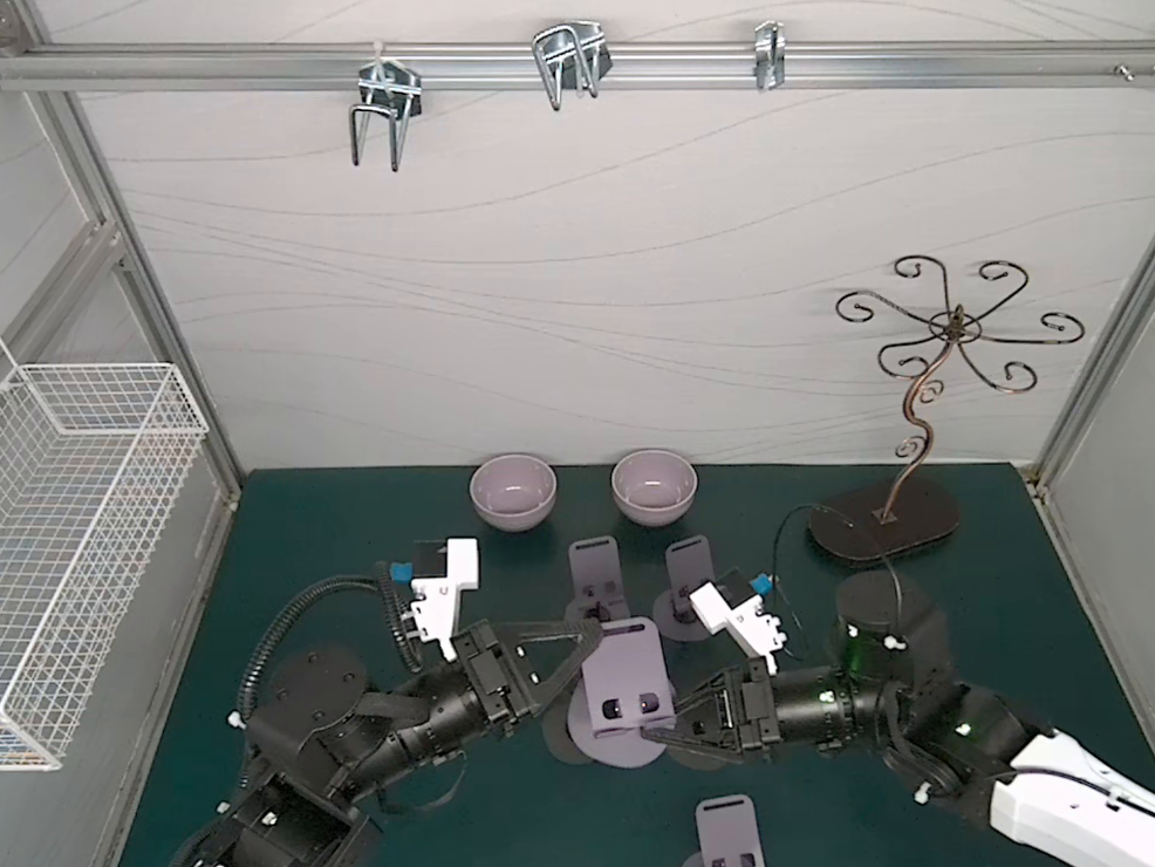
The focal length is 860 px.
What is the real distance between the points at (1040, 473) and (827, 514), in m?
0.35
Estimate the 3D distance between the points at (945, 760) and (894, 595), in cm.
11.3
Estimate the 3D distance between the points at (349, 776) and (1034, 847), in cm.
43.2
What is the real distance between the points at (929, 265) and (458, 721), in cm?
80.1
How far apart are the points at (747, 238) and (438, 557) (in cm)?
59.8
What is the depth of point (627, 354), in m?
1.15
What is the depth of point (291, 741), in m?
0.48
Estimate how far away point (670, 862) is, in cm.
87.8
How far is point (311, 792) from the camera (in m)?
0.53
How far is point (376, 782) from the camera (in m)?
0.56
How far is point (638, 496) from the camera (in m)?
1.18
